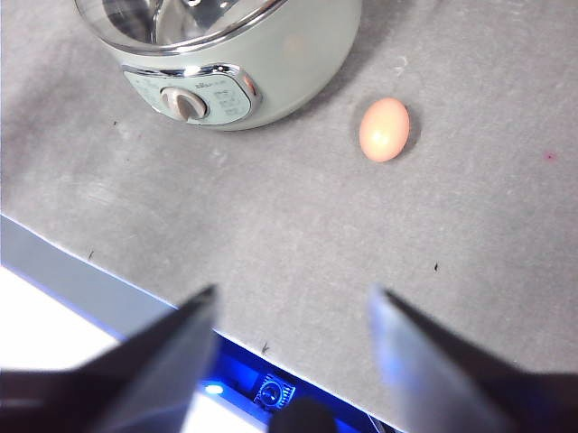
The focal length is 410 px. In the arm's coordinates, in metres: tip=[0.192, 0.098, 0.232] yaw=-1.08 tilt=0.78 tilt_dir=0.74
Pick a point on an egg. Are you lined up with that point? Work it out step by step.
Egg: at (384, 129)
Where the gripper would land, going straight down: (356, 344)
Offset right in the picture ≈ 0.036 m
Offset up in the picture ≈ 0.173 m
Picture right, in the arm's axes = (cos(yaw), sin(yaw)) = (cos(-1.08), sin(-1.08)) = (0.471, -0.882)
Picture up, in the arm's axes = (-sin(yaw), cos(yaw)) = (0.882, 0.471)
Move = offset right × picture right + offset up × picture up = 0.036 × (0.471, -0.882) + 0.173 × (0.882, 0.471) = (0.170, 0.050) m
New position = tip + move = (0.192, 0.098) + (0.170, 0.050) = (0.362, 0.148) m
Length of the move = √(0.170² + 0.050²) = 0.177 m
Lined up (within 0.02 m)? 0.177 ≥ 0.02, so no
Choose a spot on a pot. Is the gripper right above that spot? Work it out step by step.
Pot: at (289, 63)
Where the gripper would land, going straight down: (356, 344)
Offset right in the picture ≈ -0.037 m
Offset up in the picture ≈ 0.218 m
Picture right, in the arm's axes = (cos(yaw), sin(yaw)) = (cos(-1.08), sin(-1.08)) = (0.471, -0.882)
Picture up, in the arm's axes = (-sin(yaw), cos(yaw)) = (0.882, 0.471)
Move = offset right × picture right + offset up × picture up = -0.037 × (0.471, -0.882) + 0.218 × (0.882, 0.471) = (0.175, 0.135) m
New position = tip + move = (0.192, 0.098) + (0.175, 0.135) = (0.367, 0.233) m
Length of the move = √(0.175² + 0.135²) = 0.221 m
Lined up (within 0.02 m)? 0.221 ≥ 0.02, so no
